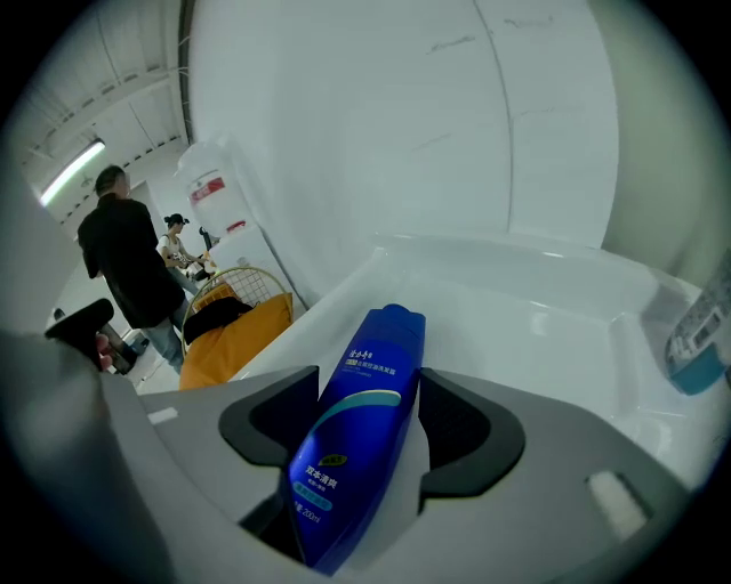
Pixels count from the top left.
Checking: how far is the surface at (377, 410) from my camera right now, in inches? Close to 2.9in.
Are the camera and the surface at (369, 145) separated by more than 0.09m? yes
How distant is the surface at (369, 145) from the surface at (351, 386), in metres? The distance is about 0.257m.
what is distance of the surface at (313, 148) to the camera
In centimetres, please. Somewhere near 24.9cm.
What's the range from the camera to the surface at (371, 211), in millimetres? About 254mm.
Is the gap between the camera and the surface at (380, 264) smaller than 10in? yes
